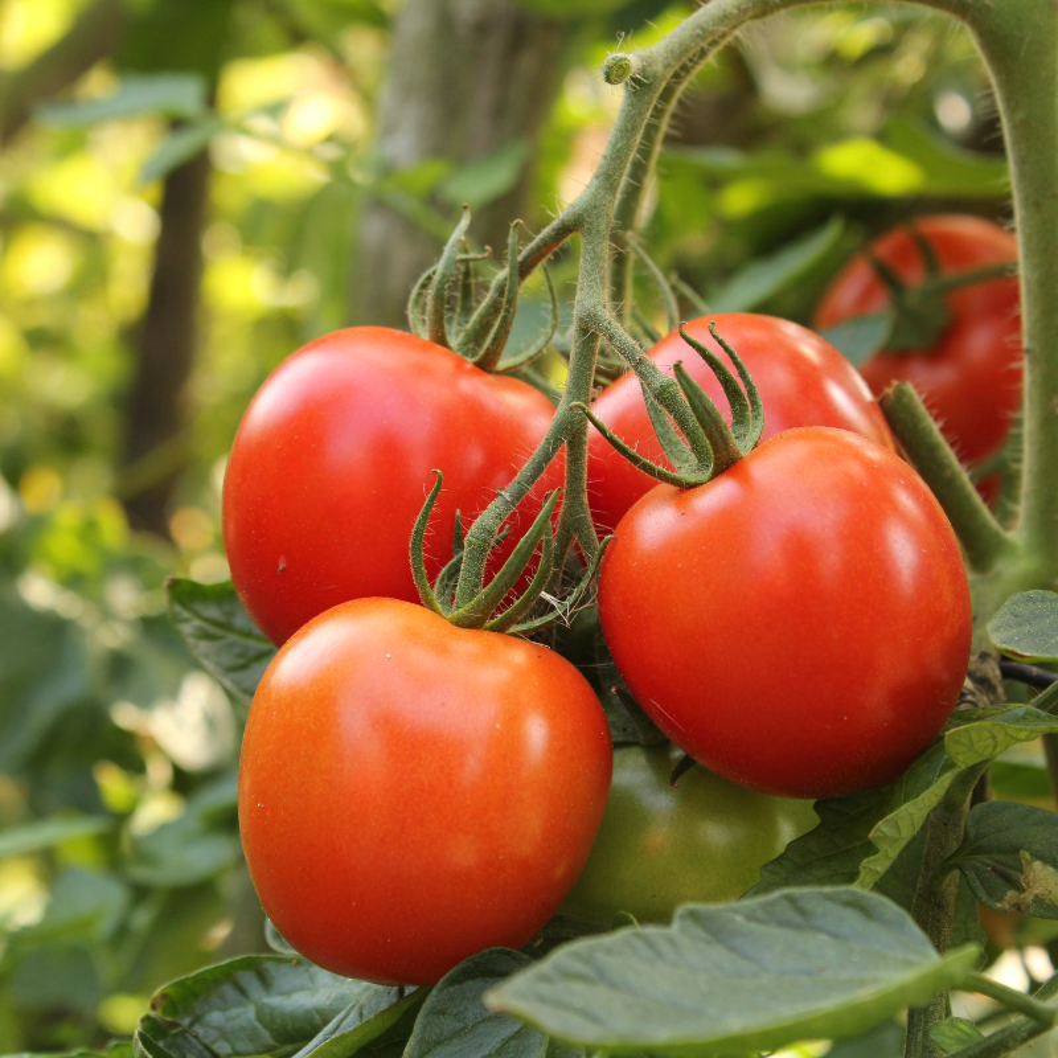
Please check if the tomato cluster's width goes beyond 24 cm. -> no
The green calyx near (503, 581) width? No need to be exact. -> roughly 3 cm
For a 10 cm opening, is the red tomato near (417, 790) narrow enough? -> yes
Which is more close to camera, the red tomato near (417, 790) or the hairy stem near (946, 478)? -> the red tomato
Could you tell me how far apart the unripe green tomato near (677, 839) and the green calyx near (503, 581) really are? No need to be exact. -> roughly 6 cm
